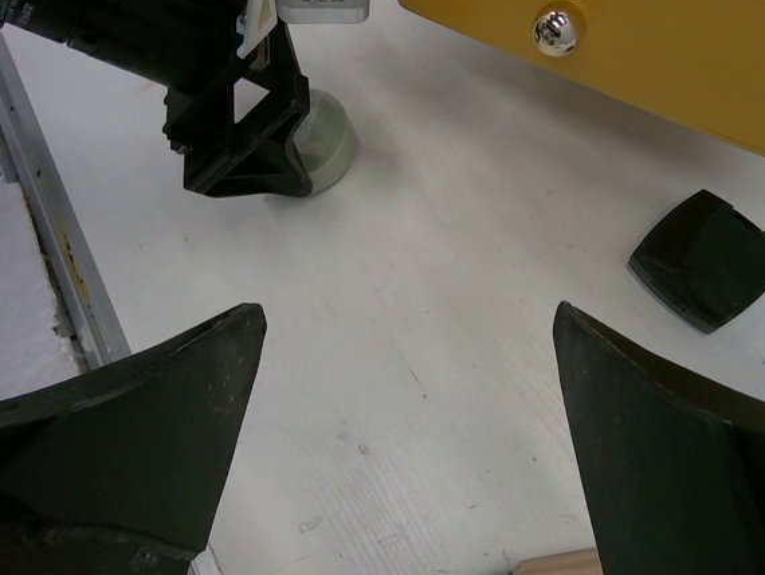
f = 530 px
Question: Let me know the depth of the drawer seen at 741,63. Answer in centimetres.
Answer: 20.2cm.

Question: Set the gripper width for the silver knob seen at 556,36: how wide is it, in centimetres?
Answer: 1.7cm.

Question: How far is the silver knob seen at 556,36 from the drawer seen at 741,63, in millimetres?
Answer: 74mm.

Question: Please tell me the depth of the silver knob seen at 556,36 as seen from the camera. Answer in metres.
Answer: 0.227m.

